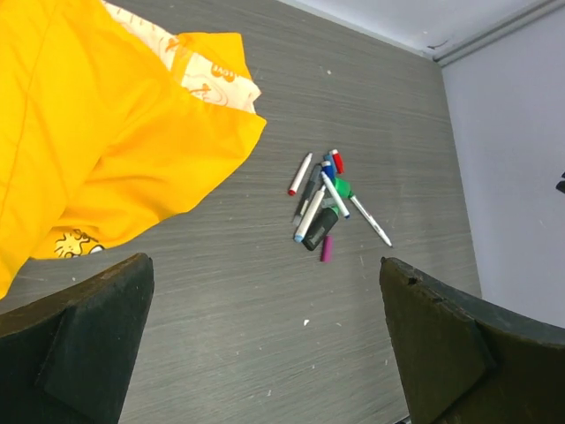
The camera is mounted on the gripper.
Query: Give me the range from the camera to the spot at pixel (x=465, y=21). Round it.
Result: The camera is 81 centimetres from the spot at pixel (x=465, y=21).
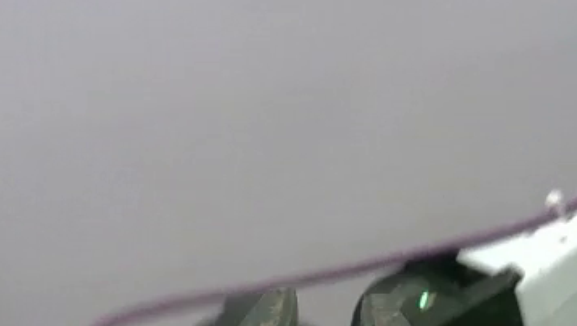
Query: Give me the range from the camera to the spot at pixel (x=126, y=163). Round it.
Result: The camera is 78 centimetres from the spot at pixel (x=126, y=163).
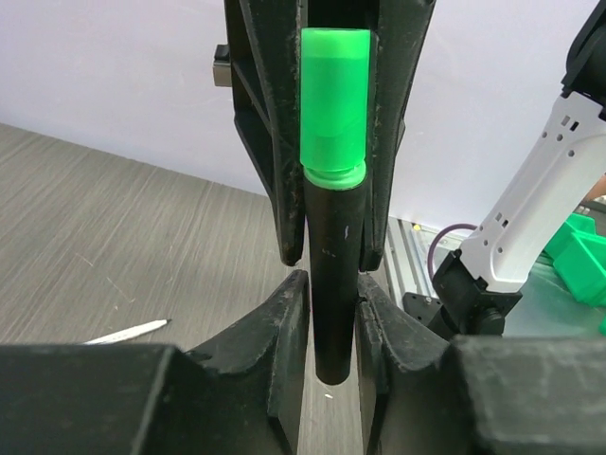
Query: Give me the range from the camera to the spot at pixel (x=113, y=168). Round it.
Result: The camera is 64 centimetres from the spot at pixel (x=113, y=168).
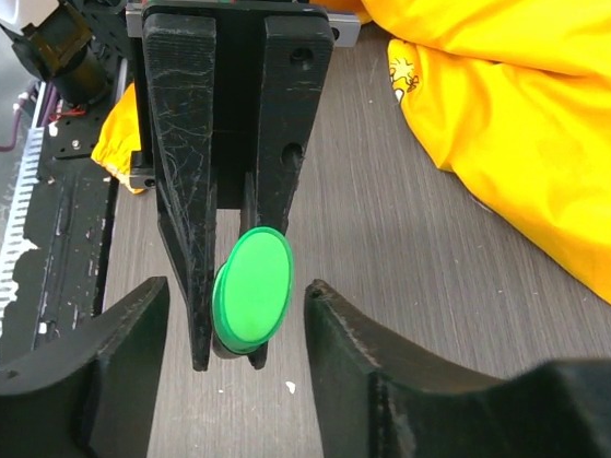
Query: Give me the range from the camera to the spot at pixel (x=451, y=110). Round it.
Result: The camera is 48 centimetres from the spot at pixel (x=451, y=110).
